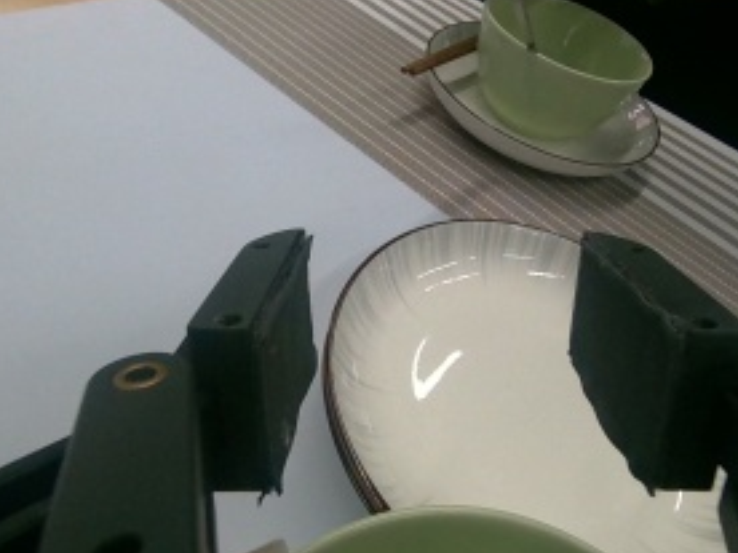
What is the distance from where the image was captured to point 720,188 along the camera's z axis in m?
0.443

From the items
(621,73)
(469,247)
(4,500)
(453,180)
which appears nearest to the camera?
(4,500)

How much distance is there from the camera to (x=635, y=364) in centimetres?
8.3

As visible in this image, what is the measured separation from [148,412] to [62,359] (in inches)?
7.21

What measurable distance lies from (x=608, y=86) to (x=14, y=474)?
0.365 meters

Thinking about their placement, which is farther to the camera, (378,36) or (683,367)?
(378,36)

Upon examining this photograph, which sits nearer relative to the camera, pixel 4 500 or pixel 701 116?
pixel 4 500

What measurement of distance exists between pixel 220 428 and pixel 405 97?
0.371m

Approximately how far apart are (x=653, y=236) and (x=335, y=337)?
0.866 ft

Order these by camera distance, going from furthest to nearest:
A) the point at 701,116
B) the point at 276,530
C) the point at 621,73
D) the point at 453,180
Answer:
1. the point at 701,116
2. the point at 621,73
3. the point at 453,180
4. the point at 276,530

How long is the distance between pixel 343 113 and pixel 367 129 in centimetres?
2.1

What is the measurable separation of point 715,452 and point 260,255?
0.076 meters

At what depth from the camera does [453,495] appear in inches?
8.26

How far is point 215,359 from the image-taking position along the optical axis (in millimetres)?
79

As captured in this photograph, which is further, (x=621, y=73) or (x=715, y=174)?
(x=715, y=174)

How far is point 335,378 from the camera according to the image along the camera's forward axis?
204mm

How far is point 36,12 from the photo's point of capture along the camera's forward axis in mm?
384

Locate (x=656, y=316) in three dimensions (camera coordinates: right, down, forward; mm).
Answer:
(39, 6, 77)

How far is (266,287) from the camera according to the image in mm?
89

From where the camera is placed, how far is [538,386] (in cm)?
25.7

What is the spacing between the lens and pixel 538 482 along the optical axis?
223mm

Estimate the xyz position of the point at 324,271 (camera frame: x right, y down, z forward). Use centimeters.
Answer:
(-2.1, -0.3, 28.8)

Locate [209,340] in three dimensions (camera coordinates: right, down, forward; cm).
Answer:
(-2.1, 0.9, 7.9)
